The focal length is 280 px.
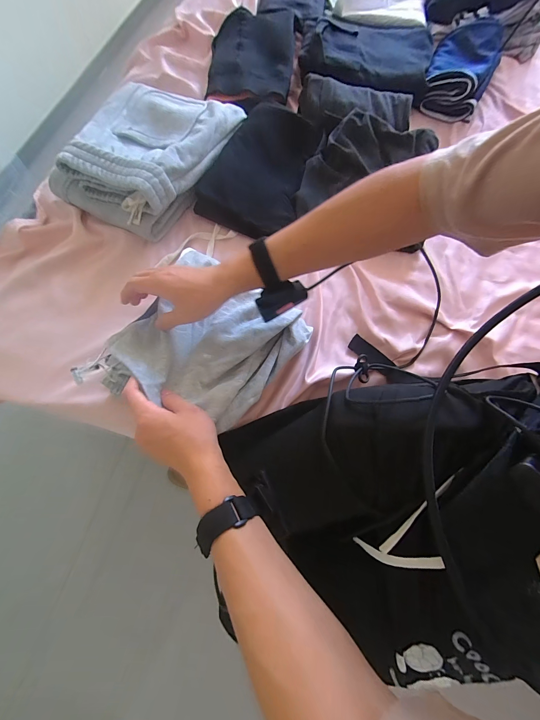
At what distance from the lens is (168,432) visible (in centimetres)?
29.8

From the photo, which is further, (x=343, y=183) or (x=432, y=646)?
(x=343, y=183)

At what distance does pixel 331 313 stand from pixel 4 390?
1.818 ft

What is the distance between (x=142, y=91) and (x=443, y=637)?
104.5 cm

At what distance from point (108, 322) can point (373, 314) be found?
47.5 cm

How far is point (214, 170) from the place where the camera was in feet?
1.808

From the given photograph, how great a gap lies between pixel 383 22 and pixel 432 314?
85.8cm

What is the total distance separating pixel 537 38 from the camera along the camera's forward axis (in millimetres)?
785

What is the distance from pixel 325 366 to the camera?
476 mm

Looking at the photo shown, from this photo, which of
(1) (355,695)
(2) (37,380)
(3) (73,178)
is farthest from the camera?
(3) (73,178)

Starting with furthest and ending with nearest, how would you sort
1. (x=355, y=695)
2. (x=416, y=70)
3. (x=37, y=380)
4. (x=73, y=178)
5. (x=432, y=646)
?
1. (x=416, y=70)
2. (x=73, y=178)
3. (x=37, y=380)
4. (x=432, y=646)
5. (x=355, y=695)

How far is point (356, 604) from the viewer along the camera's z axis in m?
0.358

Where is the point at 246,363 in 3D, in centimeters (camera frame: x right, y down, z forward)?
(-3.4, 0.5, 41.6)

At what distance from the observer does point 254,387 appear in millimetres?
408

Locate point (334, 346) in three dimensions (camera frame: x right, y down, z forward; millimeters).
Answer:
(115, -24, 504)

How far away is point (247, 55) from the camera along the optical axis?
2.141ft

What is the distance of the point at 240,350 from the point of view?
40.3cm

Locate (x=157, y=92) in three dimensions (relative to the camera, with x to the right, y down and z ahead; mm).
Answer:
(-242, -575, 607)

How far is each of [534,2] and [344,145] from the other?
778mm

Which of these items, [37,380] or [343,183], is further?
[343,183]

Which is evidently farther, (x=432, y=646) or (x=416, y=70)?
(x=416, y=70)

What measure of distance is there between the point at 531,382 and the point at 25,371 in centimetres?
73.4

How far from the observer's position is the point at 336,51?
666mm
